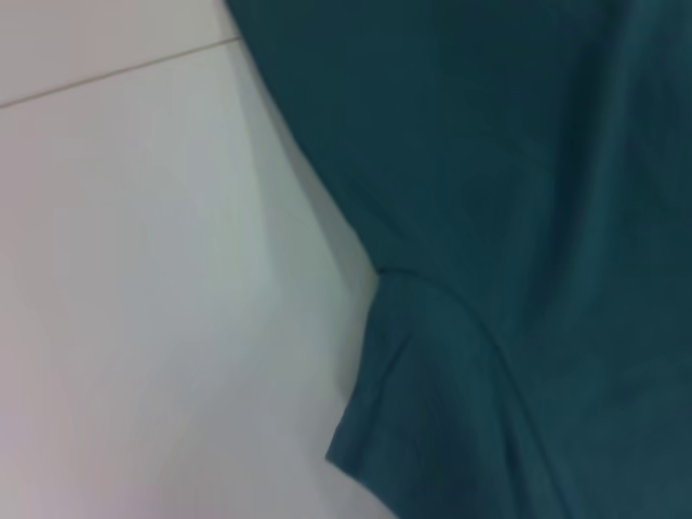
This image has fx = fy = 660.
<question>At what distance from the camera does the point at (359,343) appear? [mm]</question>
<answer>298</answer>
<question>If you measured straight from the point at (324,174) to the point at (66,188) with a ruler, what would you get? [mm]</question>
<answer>123</answer>
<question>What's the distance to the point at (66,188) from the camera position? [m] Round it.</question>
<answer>0.32</answer>
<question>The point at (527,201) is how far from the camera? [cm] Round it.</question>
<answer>31</answer>
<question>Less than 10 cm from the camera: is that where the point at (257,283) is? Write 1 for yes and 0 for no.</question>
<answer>0</answer>
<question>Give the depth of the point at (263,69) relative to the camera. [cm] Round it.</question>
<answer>34</answer>
